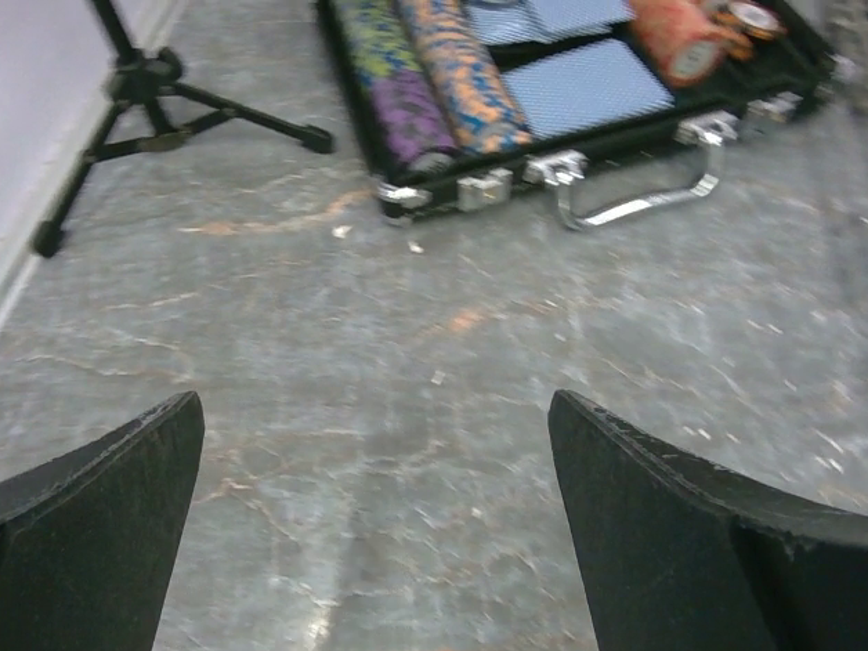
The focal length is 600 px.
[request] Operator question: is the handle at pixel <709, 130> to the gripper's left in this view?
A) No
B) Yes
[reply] A
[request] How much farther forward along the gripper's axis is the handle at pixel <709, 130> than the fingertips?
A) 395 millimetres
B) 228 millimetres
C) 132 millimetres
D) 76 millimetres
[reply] B
